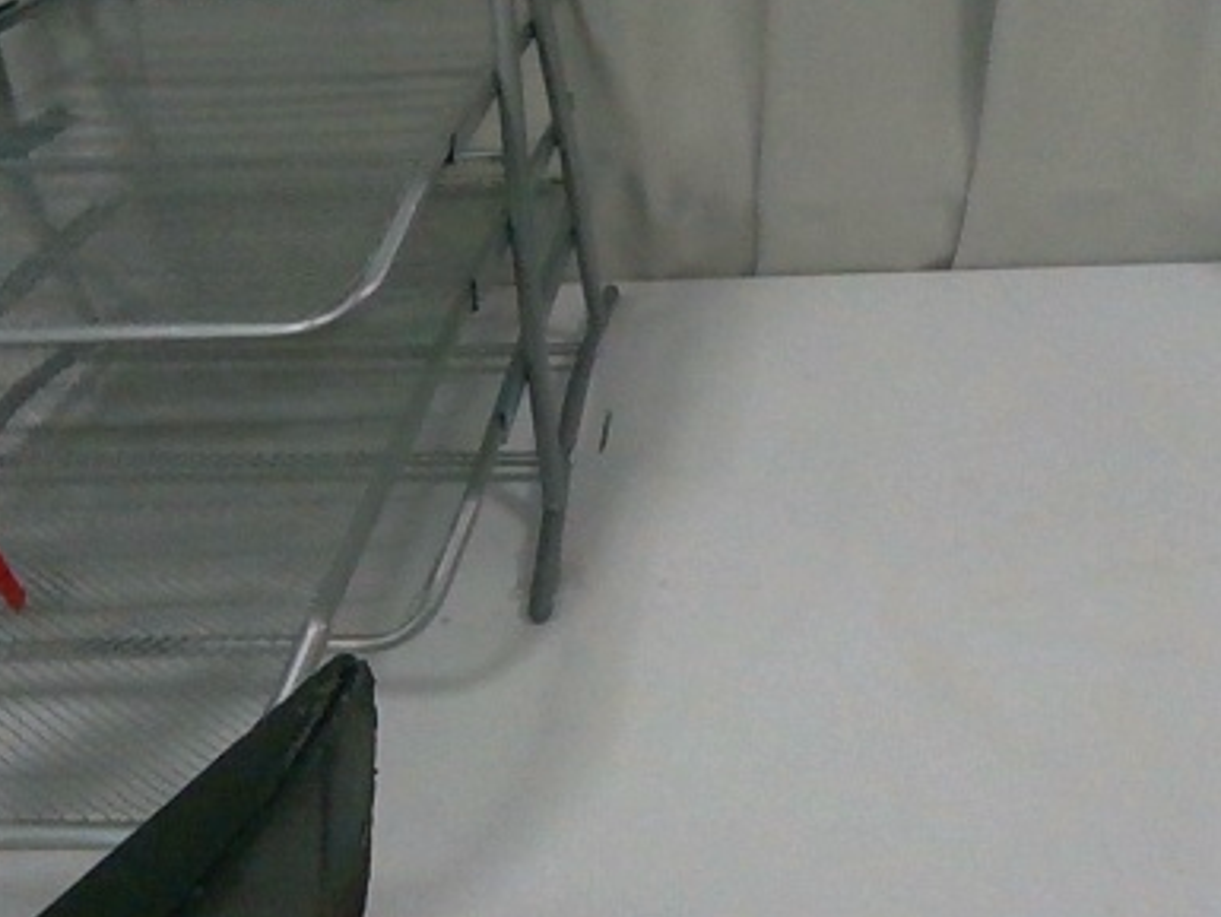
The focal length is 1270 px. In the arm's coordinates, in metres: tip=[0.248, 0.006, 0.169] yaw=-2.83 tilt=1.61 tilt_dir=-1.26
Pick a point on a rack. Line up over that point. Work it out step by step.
Rack: pixel (534, 315)
Going straight down, the gripper lands: below the picture
Error right in the picture: about -0.097 m
Error up in the picture: about 0.393 m
Picture right, in the arm's axes = (cos(yaw), sin(yaw)) = (cos(-2.83), sin(-2.83)) = (-0.952, -0.307)
Picture up, in the arm's axes = (-sin(yaw), cos(yaw)) = (0.307, -0.952)
Move = error right * picture right + error up * picture up = -0.097 * (-0.952, -0.307) + 0.393 * (0.307, -0.952) = (0.213, -0.344) m
Goal = tip + move = (0.248, 0.006) + (0.213, -0.344) = (0.461, -0.338) m
Length of the move = sqrt(0.213^2 + (-0.344)^2) = 0.405 m
Lined up before moving (within 0.02 m)? 0.405 >= 0.02, so no
